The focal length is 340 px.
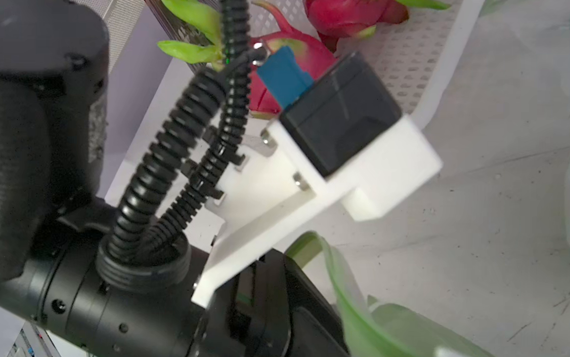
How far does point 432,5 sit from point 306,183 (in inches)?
11.04

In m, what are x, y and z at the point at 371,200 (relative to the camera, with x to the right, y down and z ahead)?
(0.024, 0.006, 0.108)

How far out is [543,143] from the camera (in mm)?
334

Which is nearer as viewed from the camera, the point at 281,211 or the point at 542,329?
the point at 281,211

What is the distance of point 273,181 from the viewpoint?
11.7 cm

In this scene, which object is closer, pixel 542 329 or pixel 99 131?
pixel 99 131

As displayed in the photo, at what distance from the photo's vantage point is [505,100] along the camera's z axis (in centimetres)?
36.1

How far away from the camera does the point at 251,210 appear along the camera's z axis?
121mm

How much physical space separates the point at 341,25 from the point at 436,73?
0.523 feet

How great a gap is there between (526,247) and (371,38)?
0.26m

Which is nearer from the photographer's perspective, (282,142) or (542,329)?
(282,142)

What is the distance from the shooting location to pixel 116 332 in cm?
11.0

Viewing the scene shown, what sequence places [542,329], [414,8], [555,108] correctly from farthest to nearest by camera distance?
[414,8] → [555,108] → [542,329]

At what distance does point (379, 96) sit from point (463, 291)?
0.842 ft

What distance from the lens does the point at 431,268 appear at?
1.069 ft

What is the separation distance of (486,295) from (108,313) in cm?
29.2

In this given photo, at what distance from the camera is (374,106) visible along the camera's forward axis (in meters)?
0.11

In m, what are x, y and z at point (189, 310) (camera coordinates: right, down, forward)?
(-0.035, 0.045, 0.118)

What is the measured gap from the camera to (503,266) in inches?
12.08

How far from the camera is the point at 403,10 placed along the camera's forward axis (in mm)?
415

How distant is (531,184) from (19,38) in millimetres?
359

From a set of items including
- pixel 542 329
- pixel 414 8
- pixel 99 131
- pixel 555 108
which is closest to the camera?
pixel 99 131

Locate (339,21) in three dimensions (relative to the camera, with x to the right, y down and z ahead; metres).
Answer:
(0.052, -0.155, 0.399)
